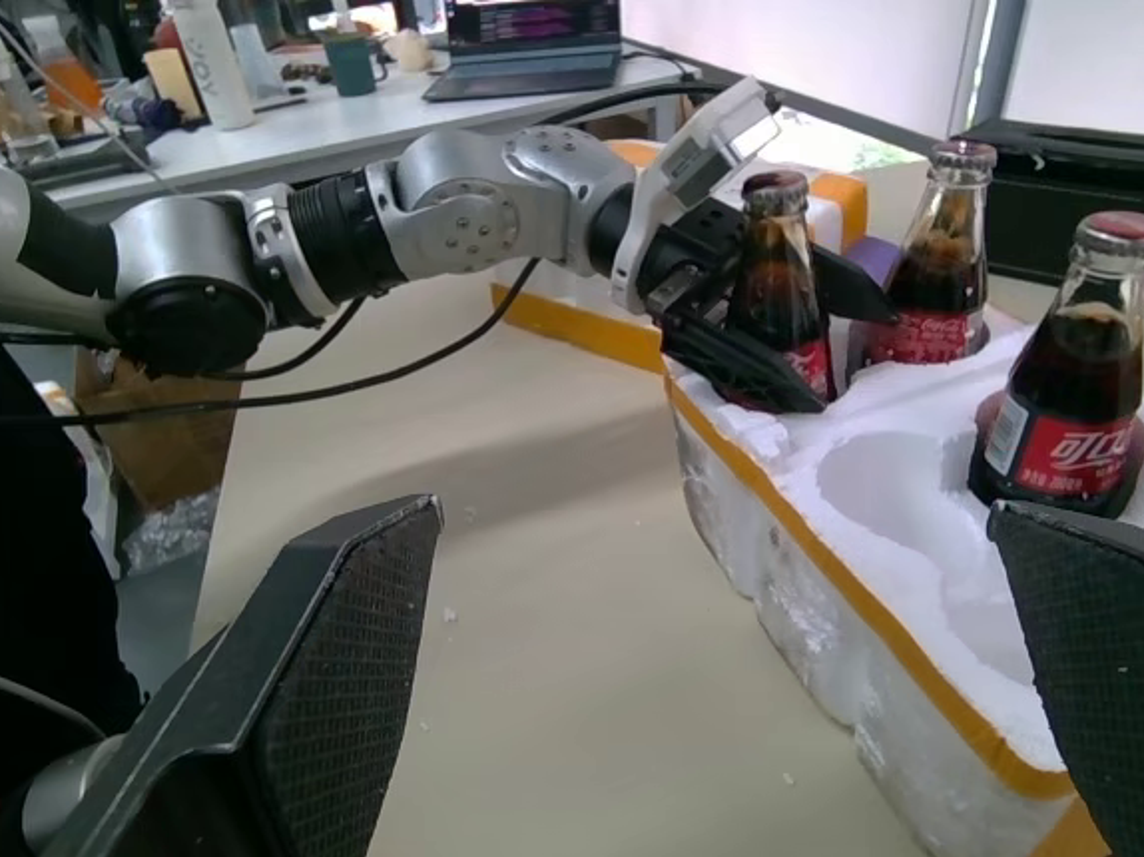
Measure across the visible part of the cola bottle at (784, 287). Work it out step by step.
Real size ~ 3.5 cm
Endpoints: (732, 293), (814, 284)
Size in pixels = sqrt((814 - 732)**2 + (293 - 284)**2) = 82 px
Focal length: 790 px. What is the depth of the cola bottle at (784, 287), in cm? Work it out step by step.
Depth = focal length * real size / size in pixels = 790 * 3.5 / 82 = 33.7 cm
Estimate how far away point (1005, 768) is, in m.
0.22
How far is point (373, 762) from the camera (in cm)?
7.7
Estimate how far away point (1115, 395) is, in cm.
28.5
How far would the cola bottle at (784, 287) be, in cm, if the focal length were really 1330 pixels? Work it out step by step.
Depth = focal length * real size / size in pixels = 1330 * 3.5 / 82 = 56.8 cm
